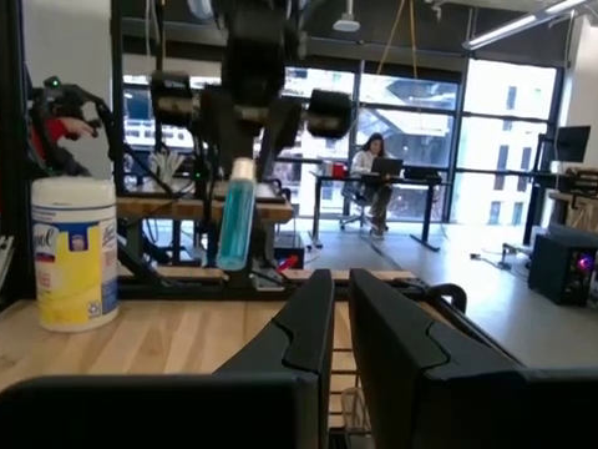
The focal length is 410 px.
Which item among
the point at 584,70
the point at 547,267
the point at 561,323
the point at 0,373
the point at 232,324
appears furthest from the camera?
the point at 584,70

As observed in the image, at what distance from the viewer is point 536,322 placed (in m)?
2.620

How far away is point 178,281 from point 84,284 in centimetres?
20.5

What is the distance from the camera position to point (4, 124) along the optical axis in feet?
2.068

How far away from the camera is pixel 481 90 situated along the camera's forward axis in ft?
15.868

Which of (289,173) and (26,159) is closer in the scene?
(26,159)

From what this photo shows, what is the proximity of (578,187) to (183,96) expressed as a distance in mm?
3971

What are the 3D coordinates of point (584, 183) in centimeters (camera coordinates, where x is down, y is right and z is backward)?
(-34.6, 245.4, -336.5)

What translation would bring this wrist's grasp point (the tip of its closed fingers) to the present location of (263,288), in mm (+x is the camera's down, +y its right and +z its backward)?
(99, -78, -632)

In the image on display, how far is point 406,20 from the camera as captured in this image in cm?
461.5

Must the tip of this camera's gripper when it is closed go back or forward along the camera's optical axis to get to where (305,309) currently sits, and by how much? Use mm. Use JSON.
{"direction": "back", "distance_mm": 30}

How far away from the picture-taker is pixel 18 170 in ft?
2.111

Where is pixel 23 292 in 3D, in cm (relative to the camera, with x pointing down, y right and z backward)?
(11.3, -45.6, -67.6)

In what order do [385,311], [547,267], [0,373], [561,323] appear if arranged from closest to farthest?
[385,311] → [0,373] → [561,323] → [547,267]

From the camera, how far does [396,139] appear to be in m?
4.932

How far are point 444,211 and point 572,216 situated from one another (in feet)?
5.758

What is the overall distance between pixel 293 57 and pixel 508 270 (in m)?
3.872

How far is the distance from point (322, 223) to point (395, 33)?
237.7 cm

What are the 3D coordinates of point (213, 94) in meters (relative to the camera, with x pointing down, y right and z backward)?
(-0.105, -0.069, -0.328)

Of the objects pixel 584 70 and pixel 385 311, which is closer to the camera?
pixel 385 311

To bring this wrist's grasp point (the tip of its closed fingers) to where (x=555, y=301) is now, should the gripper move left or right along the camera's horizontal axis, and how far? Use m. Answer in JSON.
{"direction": "right", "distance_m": 1.928}

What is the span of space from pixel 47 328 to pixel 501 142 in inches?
212.03

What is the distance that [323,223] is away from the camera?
477.2 centimetres

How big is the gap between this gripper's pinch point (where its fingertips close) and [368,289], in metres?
0.018

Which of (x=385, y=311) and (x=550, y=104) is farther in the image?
(x=550, y=104)

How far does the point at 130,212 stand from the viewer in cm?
167.1

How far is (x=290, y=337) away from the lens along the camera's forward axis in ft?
0.224
